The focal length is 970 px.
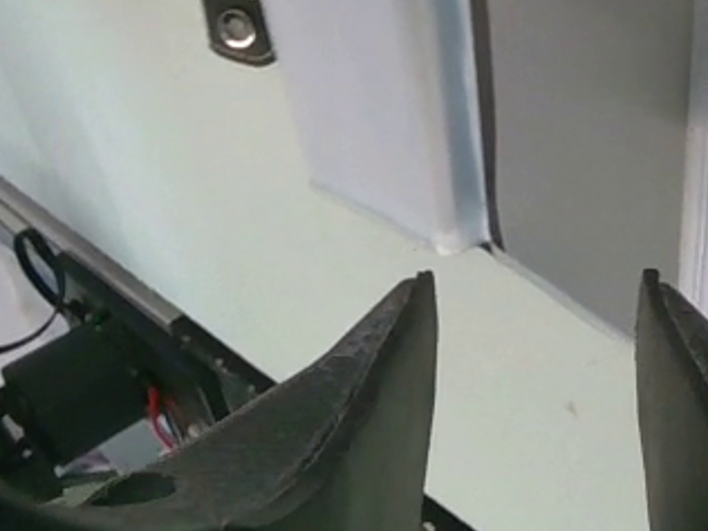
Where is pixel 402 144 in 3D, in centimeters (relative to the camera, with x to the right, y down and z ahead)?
(1.1, -2.7, 21.9)

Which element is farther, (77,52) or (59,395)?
(59,395)

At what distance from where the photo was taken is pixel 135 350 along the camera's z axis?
0.548 metres

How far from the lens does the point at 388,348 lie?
0.368 ft

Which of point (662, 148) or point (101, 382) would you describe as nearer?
point (662, 148)

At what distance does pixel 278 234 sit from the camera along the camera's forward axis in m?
0.342

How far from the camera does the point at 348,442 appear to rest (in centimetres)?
8.8

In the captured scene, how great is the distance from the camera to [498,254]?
0.215 meters

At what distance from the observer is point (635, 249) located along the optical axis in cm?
17.2

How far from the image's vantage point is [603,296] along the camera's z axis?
7.35 inches

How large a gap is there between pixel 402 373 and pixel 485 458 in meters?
0.192

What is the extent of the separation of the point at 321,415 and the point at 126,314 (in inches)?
18.21

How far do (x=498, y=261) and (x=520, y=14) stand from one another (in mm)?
81

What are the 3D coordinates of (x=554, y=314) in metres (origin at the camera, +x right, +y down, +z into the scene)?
(0.047, 0.012, 0.225)

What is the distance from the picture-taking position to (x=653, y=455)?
0.395 feet

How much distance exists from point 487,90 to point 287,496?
5.00 inches

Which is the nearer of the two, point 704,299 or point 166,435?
point 704,299
